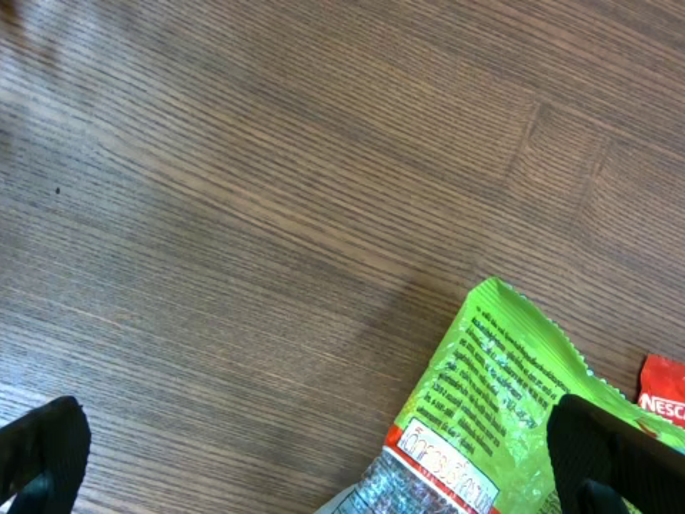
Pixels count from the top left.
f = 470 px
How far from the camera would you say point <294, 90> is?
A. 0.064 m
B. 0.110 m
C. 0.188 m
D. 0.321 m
C.
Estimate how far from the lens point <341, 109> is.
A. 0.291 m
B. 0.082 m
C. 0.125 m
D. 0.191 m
D.
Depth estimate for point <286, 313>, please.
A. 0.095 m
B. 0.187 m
B.
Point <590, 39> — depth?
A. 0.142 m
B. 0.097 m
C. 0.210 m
C.
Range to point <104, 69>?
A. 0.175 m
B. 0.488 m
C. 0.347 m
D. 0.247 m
A.
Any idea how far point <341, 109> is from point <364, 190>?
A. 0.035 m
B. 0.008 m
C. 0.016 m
A.
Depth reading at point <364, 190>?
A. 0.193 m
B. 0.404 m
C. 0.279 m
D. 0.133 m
A.
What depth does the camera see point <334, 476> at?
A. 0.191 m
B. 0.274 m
A.
